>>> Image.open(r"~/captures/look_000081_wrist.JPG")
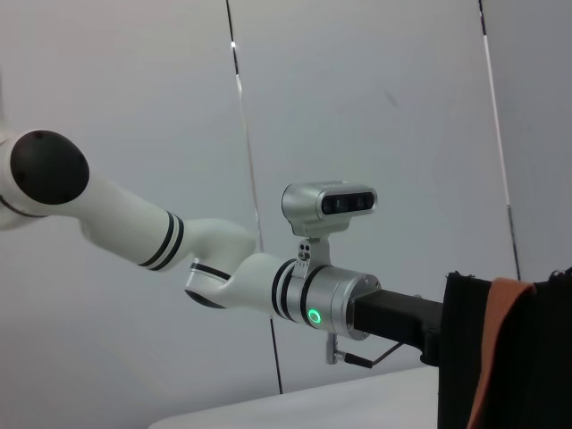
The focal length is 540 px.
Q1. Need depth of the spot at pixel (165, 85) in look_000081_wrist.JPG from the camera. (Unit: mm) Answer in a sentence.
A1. It's 825 mm away.

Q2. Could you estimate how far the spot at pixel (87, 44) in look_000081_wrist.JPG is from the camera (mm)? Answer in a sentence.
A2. It's roughly 809 mm from the lens.

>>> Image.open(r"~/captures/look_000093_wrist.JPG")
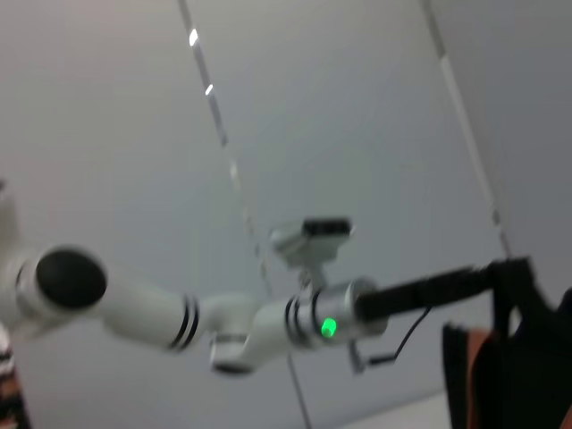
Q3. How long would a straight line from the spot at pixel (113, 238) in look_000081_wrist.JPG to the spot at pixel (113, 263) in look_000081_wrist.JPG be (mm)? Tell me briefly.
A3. Just about 322 mm.

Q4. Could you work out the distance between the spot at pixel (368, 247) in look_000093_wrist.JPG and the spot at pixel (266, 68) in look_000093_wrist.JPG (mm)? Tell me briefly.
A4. Estimated: 351 mm.

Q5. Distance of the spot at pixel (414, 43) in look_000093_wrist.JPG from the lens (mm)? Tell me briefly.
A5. Maybe 969 mm.

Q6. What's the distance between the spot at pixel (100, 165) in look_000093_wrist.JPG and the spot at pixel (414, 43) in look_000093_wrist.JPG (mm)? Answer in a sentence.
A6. I get 579 mm.

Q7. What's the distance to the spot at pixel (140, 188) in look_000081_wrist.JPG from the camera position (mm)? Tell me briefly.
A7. Around 816 mm.

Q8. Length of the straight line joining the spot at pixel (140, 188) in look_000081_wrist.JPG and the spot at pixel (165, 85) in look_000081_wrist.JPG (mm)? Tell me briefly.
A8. ~161 mm

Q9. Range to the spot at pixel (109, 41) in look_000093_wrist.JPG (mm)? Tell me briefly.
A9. Looks like 895 mm.

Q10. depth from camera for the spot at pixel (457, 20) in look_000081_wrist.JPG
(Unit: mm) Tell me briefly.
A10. Approximately 895 mm.

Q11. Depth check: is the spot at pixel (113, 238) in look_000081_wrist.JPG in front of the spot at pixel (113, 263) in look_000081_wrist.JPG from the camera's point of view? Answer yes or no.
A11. Yes.

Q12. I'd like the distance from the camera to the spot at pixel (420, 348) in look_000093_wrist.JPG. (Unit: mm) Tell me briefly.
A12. Looks like 913 mm.

